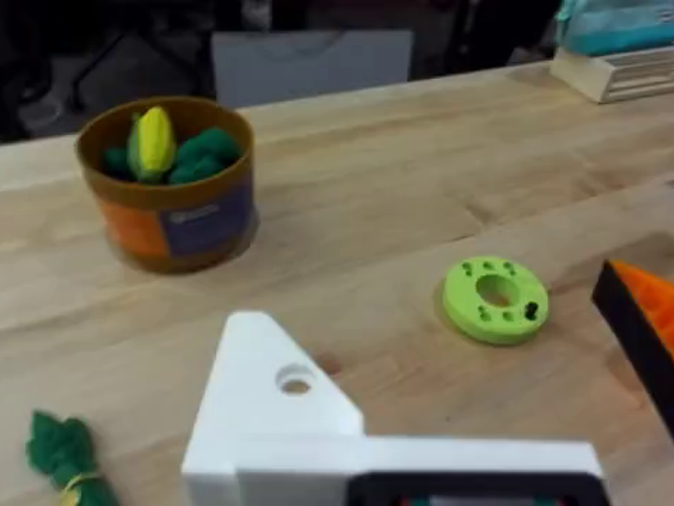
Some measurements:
the dark green knobbly toy vegetable at pixel <65, 453> distance from lens: 305 millimetres.
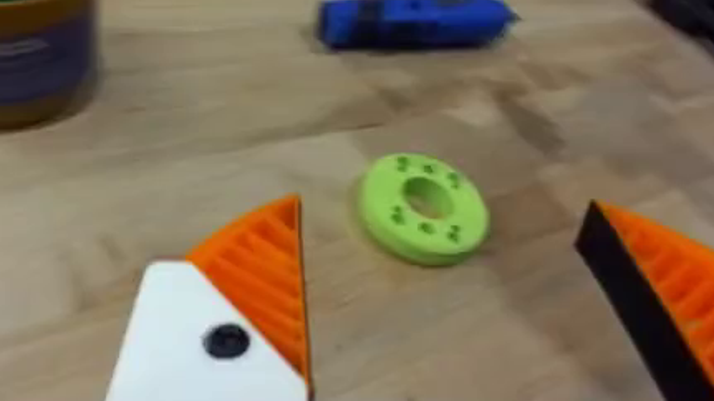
pixel <108, 128> distance from lens: 391 millimetres.
